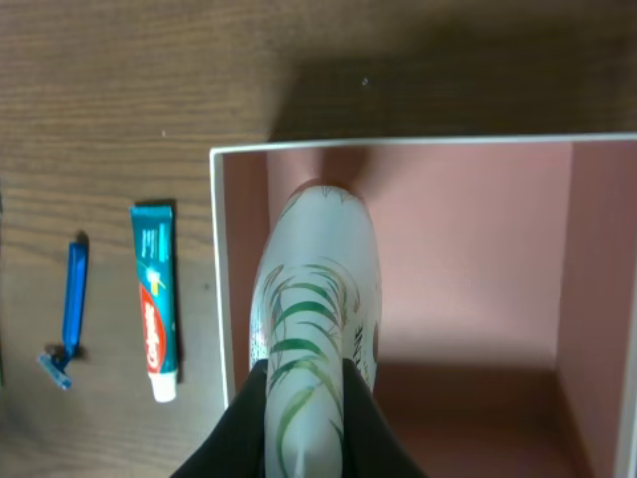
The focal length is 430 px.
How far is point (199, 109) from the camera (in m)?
0.293
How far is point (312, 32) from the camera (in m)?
0.269
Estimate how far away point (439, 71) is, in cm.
25.9
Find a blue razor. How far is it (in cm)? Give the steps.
Pixel: (56, 359)
Edges: (53, 380), (79, 242)
Size in pixels = sqrt((79 - 53)**2 + (380 - 242)**2) = 140 px
True size ~ 11.1 cm
Distance = focal length * true size / size in pixels = 430 * 11.1 / 140 = 34.1 cm
